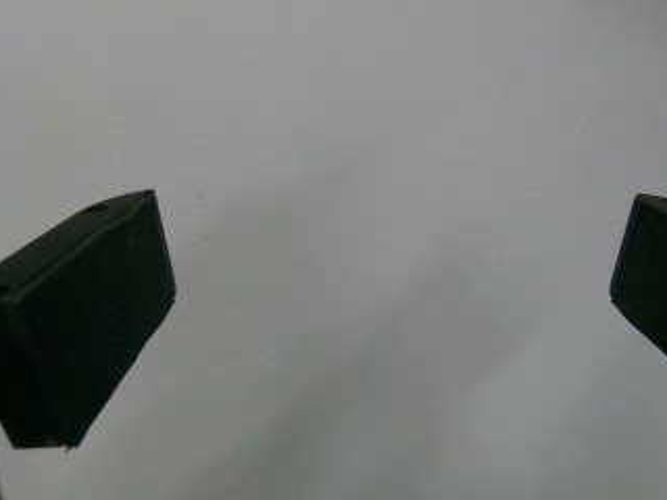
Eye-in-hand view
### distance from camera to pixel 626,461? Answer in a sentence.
Pixel 626,461 is at a depth of 137 millimeters.

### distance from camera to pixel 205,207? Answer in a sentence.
Pixel 205,207 is at a depth of 193 millimeters.

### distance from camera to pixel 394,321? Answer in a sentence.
Pixel 394,321 is at a depth of 164 millimeters.

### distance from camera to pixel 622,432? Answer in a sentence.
Pixel 622,432 is at a depth of 141 millimeters.

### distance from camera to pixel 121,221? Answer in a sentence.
Pixel 121,221 is at a depth of 79 millimeters.

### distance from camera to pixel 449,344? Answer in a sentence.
Pixel 449,344 is at a depth of 158 millimeters.

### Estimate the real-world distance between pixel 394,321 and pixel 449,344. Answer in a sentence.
The distance of pixel 394,321 from pixel 449,344 is about 21 millimeters.

